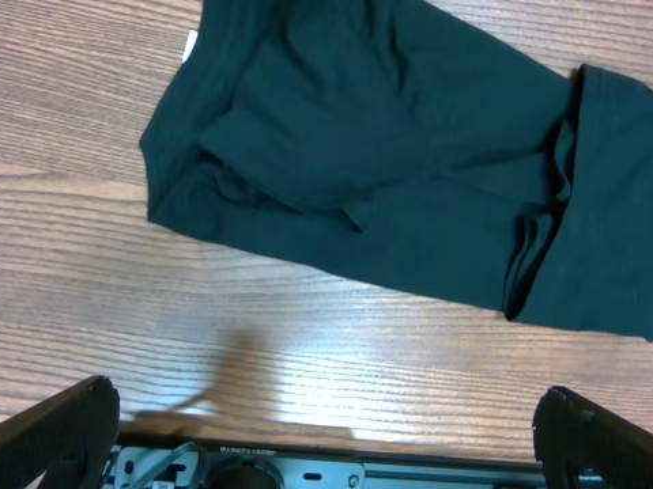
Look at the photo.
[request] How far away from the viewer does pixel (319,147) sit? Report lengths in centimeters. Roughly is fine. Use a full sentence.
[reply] The range from the camera to pixel (319,147) is 36 cm.
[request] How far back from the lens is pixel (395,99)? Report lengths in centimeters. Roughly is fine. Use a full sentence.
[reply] The camera sees pixel (395,99) at a depth of 37 cm.
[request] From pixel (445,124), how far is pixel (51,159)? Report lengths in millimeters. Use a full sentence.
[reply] The straight-line distance between pixel (445,124) and pixel (51,159) is 313 mm.
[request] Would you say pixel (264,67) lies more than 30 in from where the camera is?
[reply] no
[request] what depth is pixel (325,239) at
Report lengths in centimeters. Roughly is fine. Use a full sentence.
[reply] From the viewpoint of this photo, pixel (325,239) is 37 cm away.
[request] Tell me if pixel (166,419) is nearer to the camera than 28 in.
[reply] yes
